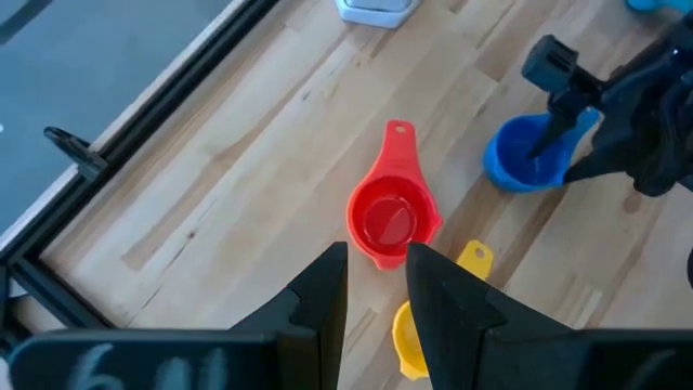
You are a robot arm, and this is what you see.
Q1. Does forward motion of 4 inches put the gripper's fingertips on the near side of the point level with the red cup at (393,217)?
A1. yes

Q2. Imagine someone sliding the blue cup at (501,166) over to the red cup at (393,217). Right or left, in the image?
A2. left

Q3. With the yellow cup at (474,260) as the fixed target, is the blue cup at (501,166) moved down or up in the image?
A3. down

